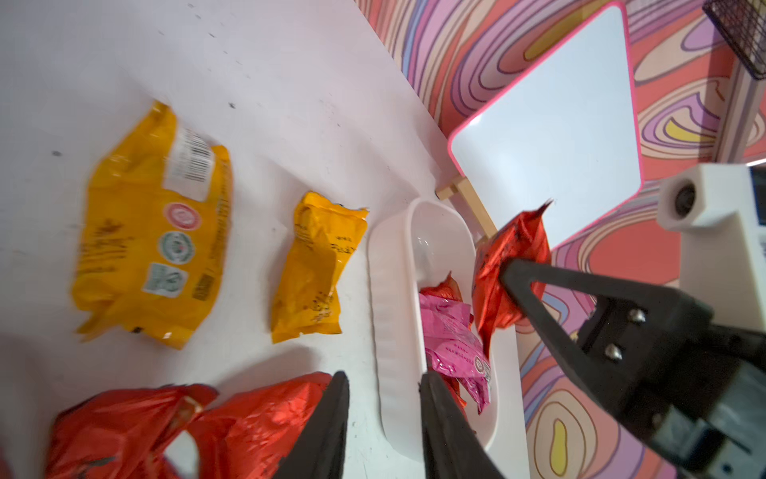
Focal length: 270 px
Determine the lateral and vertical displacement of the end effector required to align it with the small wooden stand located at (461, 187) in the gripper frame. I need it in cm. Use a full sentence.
To center the small wooden stand located at (461, 187) on the tool axis, the gripper moves 12.4 cm to the right and 4.0 cm down.
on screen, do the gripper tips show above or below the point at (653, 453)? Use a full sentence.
In the image, the gripper tips are above the point at (653, 453).
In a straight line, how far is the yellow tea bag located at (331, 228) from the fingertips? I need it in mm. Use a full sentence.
The straight-line distance between the gripper tips and the yellow tea bag located at (331, 228) is 118 mm.
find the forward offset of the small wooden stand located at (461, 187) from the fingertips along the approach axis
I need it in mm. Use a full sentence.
Measured along the approach axis, the fingertips are short of the small wooden stand located at (461, 187) by 352 mm.
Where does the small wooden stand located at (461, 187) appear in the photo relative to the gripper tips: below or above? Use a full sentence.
The small wooden stand located at (461, 187) appears above the gripper tips in the photo.
